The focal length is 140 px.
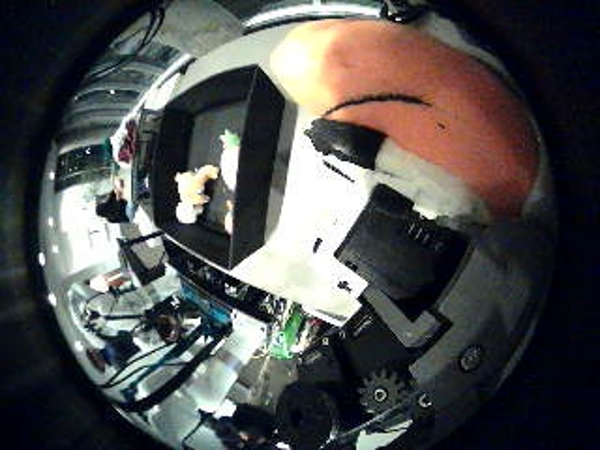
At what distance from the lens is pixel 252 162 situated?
0.24 m

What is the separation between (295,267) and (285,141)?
0.32 m

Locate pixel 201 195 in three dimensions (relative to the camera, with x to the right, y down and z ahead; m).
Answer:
(-0.280, -0.076, 0.359)

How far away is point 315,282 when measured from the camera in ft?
1.18

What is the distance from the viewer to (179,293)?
51.3cm

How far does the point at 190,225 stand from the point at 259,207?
0.942 ft

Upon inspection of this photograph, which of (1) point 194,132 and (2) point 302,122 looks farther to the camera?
(1) point 194,132

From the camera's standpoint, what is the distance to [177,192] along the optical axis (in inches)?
15.63

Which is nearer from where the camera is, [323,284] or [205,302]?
[323,284]

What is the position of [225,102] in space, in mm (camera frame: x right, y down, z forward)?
(-206, -343, 296)

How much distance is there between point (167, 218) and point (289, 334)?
1171mm

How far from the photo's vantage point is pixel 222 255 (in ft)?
0.97

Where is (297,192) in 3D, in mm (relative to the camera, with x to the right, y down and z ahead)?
(-1, -69, 325)

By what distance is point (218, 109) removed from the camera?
32.9cm

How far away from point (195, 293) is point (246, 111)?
666mm

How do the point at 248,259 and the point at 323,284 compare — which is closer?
the point at 323,284

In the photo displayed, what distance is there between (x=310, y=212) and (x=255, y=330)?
41.3 centimetres

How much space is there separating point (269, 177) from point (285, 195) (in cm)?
5.9

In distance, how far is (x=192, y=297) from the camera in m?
0.50

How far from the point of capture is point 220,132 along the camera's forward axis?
34.3 centimetres

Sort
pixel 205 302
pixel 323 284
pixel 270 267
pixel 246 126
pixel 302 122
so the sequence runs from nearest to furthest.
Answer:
1. pixel 246 126
2. pixel 302 122
3. pixel 323 284
4. pixel 270 267
5. pixel 205 302

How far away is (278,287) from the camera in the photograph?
40.1 centimetres

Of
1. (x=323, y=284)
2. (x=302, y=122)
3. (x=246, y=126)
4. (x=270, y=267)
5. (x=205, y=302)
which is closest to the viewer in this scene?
(x=246, y=126)
